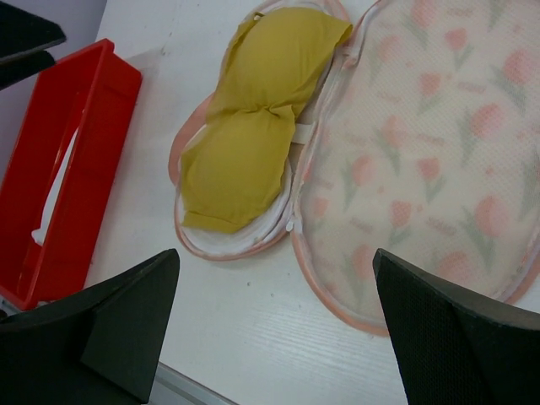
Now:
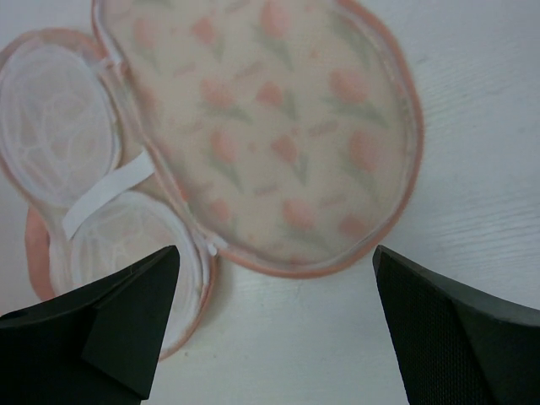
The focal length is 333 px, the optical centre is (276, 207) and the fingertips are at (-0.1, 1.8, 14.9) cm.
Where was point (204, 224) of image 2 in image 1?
[300, 206]
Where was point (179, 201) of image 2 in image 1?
[300, 177]
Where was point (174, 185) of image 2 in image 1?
[307, 164]
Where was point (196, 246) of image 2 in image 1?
[282, 213]
